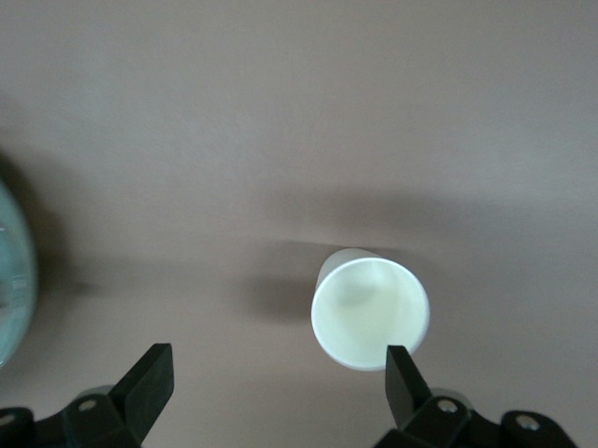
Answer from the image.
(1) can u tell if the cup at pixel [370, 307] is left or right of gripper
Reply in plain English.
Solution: Pretty sure it's right.
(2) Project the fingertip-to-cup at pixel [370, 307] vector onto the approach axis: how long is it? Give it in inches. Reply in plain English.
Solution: 5.7 inches forward.
